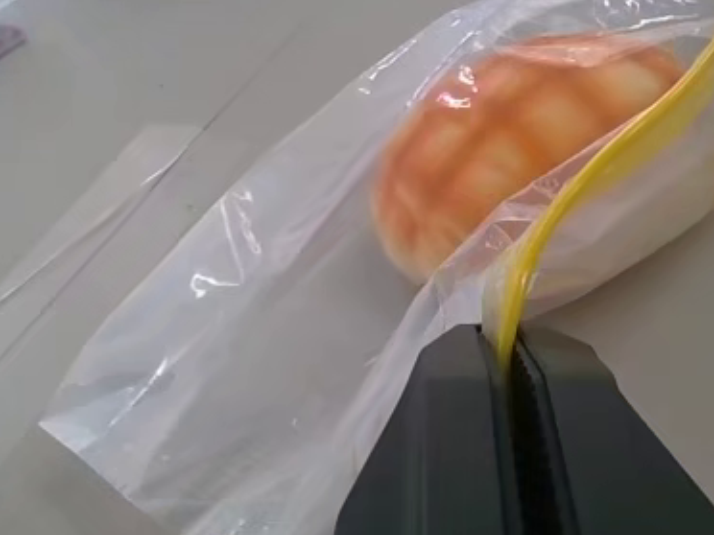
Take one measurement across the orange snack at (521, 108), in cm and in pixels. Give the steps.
Actual span ~ 8.3 cm
Edges: (375, 222), (618, 35)
Apparent span = sqrt((618 - 375)**2 + (222 - 35)**2) = 307 px
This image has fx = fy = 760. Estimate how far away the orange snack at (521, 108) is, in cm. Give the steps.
Distance from the camera = focal length * actual span / apparent span = 760 * 8.3 / 307 = 20.5 cm
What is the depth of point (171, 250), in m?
0.242
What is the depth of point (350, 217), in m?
0.223
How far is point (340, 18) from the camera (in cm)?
33.1
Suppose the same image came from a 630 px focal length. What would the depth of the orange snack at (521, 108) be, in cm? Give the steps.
Distance from the camera = focal length * actual span / apparent span = 630 * 8.3 / 307 = 17.0 cm
